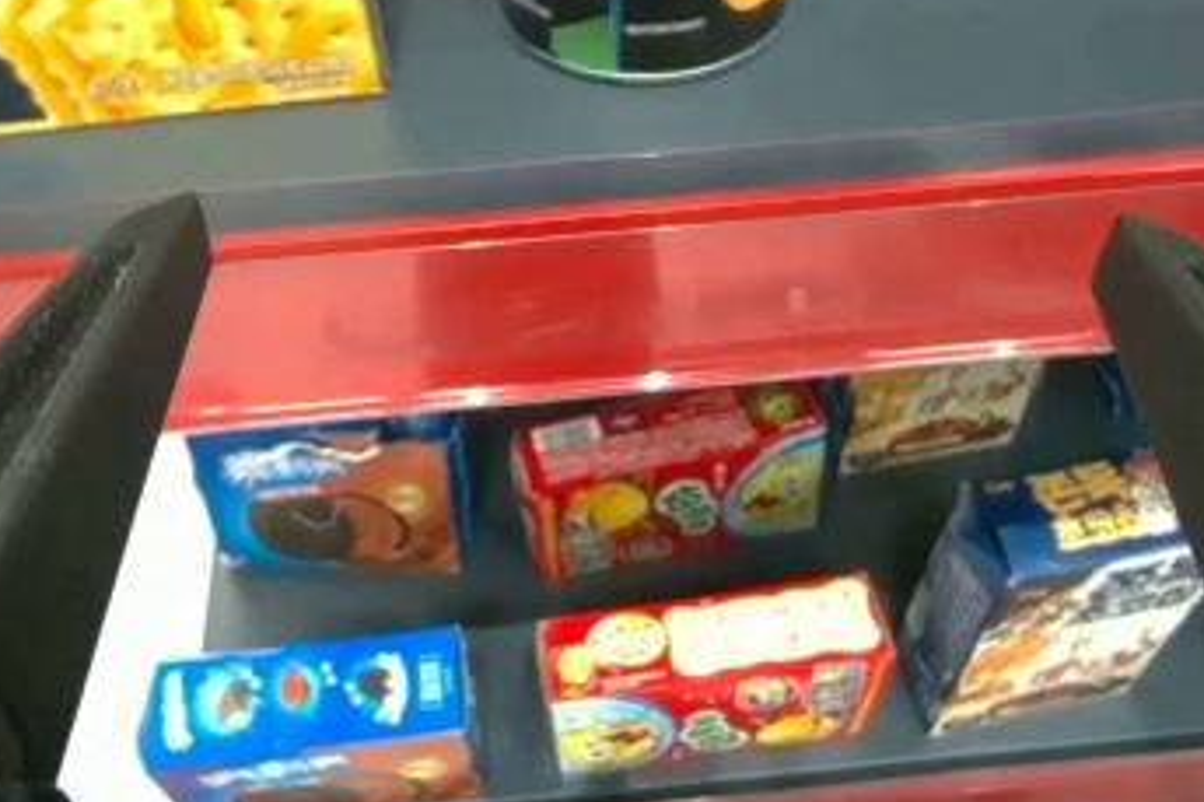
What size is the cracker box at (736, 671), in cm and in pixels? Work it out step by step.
Physical size ~ 14.2 cm
Opposite edges: (549, 700), (891, 649)
Apparent size = sqrt((891 - 549)**2 + (700 - 649)**2) = 346 px
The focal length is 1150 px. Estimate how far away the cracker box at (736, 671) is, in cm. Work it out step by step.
Distance = focal length * physical size / apparent size = 1150 * 14.2 / 346 = 47.2 cm
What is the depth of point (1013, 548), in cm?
42.3
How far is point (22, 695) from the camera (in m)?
0.085
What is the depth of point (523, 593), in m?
0.567
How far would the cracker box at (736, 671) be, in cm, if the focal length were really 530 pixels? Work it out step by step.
Distance = focal length * physical size / apparent size = 530 * 14.2 / 346 = 21.8 cm
